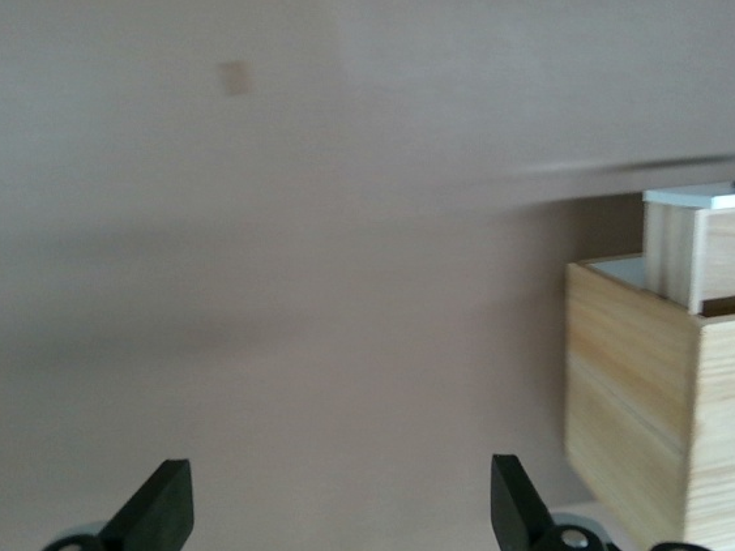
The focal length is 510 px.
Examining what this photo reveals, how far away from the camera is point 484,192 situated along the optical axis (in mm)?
525

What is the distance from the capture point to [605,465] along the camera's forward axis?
520 millimetres

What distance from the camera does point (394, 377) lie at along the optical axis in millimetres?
571

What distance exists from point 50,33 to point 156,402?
36.6cm

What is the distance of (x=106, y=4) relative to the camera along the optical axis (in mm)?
439

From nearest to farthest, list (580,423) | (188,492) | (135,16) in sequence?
(188,492), (135,16), (580,423)

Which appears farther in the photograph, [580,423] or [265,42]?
[580,423]

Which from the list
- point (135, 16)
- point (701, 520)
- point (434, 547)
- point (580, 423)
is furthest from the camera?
point (434, 547)

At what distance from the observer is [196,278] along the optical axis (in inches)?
20.26

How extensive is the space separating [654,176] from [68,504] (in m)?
0.74

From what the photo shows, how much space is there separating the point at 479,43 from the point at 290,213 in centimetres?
24.7

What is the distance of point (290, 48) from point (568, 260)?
1.193 feet

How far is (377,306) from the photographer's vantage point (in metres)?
0.55

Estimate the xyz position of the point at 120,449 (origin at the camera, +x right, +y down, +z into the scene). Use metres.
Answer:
(-0.270, 0.191, 0.555)

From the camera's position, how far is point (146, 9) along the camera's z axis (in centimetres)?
44.4

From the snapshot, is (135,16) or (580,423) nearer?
(135,16)

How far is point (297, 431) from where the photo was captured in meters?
0.57

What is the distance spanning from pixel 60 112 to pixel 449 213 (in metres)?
0.38

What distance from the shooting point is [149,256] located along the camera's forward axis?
503mm

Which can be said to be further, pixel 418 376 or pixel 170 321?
pixel 418 376

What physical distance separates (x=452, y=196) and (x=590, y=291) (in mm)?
174

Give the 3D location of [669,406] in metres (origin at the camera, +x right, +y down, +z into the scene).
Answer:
(0.248, 0.108, 0.409)

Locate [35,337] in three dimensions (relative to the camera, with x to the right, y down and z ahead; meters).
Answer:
(-0.335, 0.063, 0.512)
